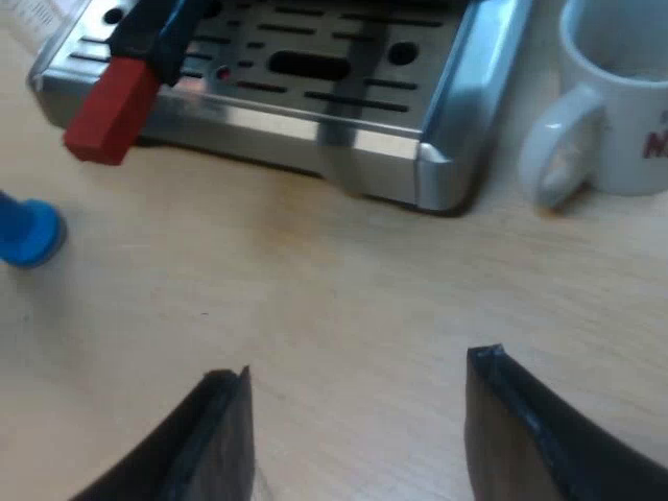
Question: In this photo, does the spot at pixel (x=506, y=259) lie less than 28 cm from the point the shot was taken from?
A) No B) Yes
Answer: A) No

